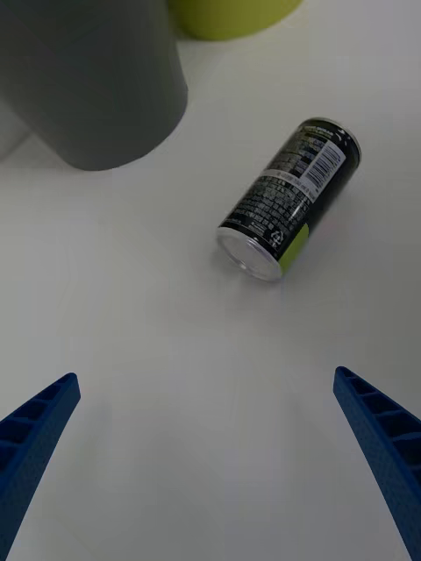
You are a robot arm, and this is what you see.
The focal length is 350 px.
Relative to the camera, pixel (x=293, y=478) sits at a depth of 184 mm.
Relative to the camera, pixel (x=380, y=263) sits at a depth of 226 mm.
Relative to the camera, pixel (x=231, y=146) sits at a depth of 310 mm.
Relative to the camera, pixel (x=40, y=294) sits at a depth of 294 mm.
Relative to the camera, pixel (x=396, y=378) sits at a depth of 192 mm.
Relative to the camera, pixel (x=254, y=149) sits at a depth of 302 mm.
